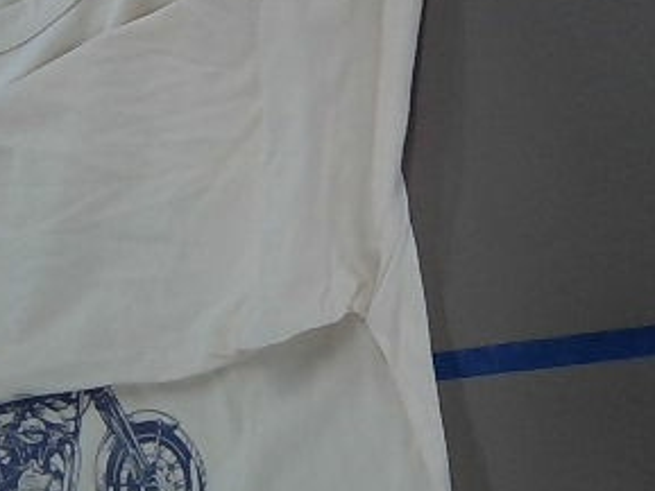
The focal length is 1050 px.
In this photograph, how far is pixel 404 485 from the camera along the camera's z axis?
37.1 cm

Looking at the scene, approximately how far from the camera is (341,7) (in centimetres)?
35.9

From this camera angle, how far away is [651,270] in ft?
1.09

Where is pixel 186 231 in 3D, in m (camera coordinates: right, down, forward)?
(-0.054, -0.005, 0.404)

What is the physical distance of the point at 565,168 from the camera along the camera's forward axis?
1.127 ft

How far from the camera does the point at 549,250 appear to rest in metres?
0.35

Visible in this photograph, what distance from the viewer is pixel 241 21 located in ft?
1.29

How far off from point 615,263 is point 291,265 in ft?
0.35

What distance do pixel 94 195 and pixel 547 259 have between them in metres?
0.18

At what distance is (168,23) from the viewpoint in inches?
15.94

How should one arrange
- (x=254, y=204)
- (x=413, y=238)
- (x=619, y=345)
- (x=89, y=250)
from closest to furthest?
(x=619, y=345) < (x=413, y=238) < (x=254, y=204) < (x=89, y=250)

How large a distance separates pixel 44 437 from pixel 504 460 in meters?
0.19

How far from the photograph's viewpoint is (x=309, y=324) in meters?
0.36

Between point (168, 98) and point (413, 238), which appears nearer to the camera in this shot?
point (413, 238)

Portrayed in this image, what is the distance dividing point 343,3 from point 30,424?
8.47 inches

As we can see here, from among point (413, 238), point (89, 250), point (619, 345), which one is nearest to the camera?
point (619, 345)

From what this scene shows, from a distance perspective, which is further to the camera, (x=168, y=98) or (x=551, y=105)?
(x=168, y=98)

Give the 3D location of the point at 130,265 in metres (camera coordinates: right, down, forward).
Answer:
(-0.077, 0.008, 0.414)

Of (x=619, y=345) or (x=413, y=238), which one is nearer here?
(x=619, y=345)

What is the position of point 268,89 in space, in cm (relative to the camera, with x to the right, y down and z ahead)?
(-2.1, -5.5, 36.7)

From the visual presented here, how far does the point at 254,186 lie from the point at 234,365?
6.7cm

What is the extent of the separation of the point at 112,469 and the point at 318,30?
0.623 ft

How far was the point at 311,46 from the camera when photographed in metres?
0.36
